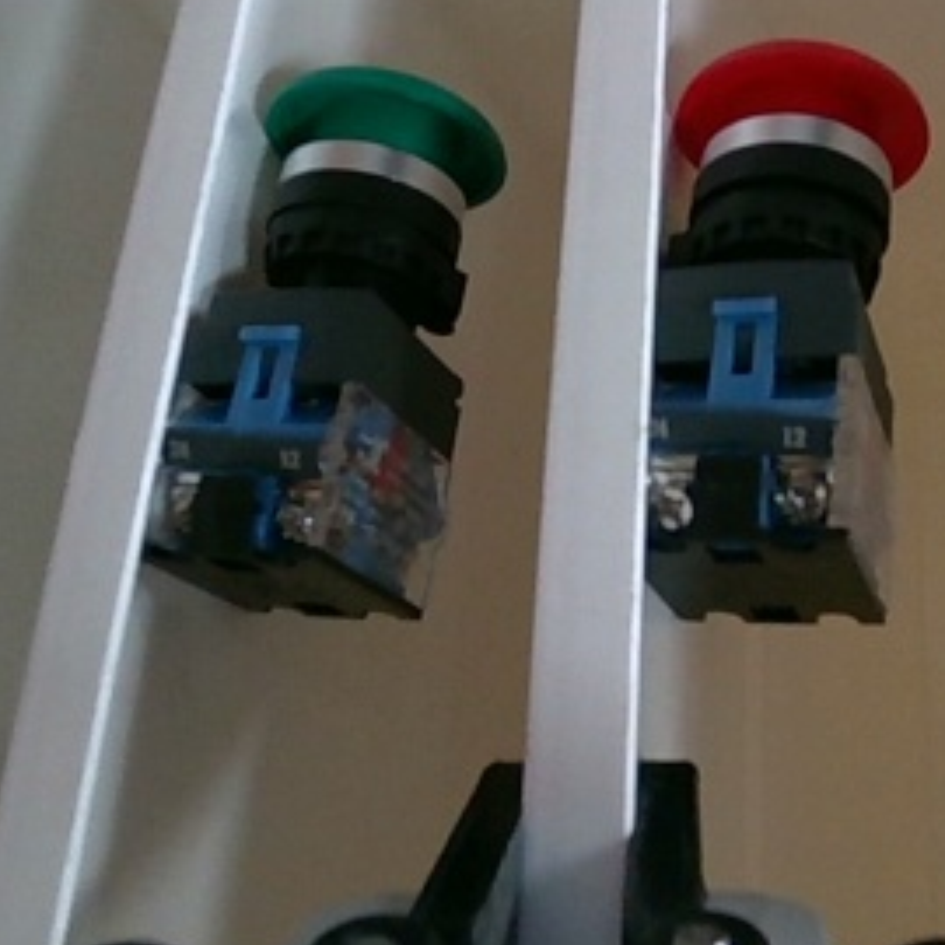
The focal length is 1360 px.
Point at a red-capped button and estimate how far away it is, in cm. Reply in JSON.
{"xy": [778, 78], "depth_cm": 19.2}
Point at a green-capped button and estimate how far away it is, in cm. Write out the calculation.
Position in the image: (358, 103)
Endpoints: (276, 97), (507, 157)
Apparent span = √((507 - 276)² + (157 - 97)²) = 239 px
Real span ≈ 3.5 cm
Distance from the camera = focal length · real span / apparent span = 1360 · 3.5 / 239 = 19.9 cm
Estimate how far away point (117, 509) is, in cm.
16.9
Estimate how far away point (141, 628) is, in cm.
16.8
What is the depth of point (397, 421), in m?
0.184
